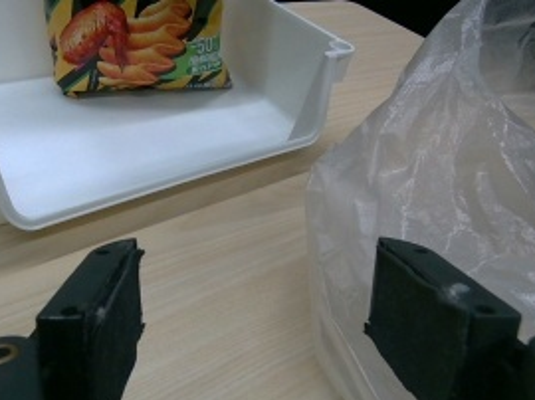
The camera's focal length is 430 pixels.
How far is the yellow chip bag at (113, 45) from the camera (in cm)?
33.7
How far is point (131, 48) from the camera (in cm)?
32.7
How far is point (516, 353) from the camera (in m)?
0.070
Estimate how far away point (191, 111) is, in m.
0.371
